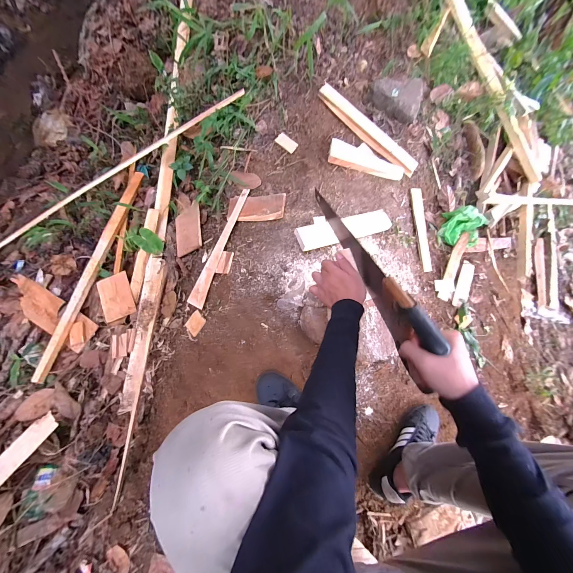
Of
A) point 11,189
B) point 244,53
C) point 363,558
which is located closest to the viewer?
point 363,558

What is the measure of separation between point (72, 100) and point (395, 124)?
147.7cm

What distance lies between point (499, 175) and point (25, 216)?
6.700ft

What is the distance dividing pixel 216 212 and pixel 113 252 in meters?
0.46

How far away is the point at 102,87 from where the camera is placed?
1178mm

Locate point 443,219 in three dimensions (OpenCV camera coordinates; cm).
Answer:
(60.2, -25.9, 98.3)

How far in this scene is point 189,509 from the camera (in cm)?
21.0

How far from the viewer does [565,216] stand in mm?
1391

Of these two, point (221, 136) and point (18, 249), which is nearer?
point (221, 136)

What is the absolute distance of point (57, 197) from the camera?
1.04m

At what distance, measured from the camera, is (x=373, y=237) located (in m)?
0.79

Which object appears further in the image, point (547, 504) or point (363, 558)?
point (363, 558)

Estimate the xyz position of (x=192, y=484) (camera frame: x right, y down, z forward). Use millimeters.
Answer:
(-79, 167, 215)

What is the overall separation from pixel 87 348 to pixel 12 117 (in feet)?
4.80

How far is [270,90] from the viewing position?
844 millimetres

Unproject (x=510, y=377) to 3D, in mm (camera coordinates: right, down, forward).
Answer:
(789, 321, 903)

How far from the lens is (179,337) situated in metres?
0.79

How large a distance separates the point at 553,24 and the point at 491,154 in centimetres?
102.7

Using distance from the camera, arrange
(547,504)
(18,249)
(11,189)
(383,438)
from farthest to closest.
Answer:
(11,189), (18,249), (383,438), (547,504)

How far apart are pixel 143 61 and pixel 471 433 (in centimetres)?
155.6

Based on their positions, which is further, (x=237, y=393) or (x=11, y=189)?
(x=11, y=189)

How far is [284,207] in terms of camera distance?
2.602ft

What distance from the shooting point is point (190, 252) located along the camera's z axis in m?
0.85
